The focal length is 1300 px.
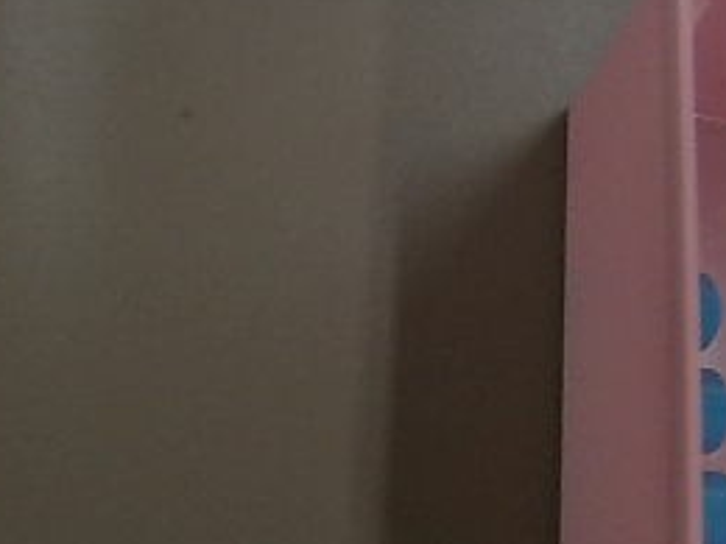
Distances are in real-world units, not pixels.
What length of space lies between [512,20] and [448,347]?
0.403 feet

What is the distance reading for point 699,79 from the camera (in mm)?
436

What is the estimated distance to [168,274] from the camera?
0.394 meters

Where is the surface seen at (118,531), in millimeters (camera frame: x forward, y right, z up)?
(367, -68, -73)

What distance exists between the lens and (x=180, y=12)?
424 millimetres

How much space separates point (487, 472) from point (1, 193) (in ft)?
0.553

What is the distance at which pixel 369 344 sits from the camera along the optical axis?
0.402m

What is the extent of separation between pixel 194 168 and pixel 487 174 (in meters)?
0.097

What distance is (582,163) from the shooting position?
16.61 inches

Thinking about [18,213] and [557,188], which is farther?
[557,188]

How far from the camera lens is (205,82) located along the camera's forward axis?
41.8 centimetres

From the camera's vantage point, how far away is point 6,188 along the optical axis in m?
0.391

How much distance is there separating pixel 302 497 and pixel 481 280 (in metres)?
0.092

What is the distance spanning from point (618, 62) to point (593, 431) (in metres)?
0.113

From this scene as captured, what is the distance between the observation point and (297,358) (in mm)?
395

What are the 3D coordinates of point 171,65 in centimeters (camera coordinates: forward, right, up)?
(41.7, -6.1, 6.6)

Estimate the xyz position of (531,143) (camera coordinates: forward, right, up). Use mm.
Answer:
(438, 57, 43)

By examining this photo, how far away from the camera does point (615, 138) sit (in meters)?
0.392

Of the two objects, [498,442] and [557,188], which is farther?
[557,188]

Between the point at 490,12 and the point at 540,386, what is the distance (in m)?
0.134
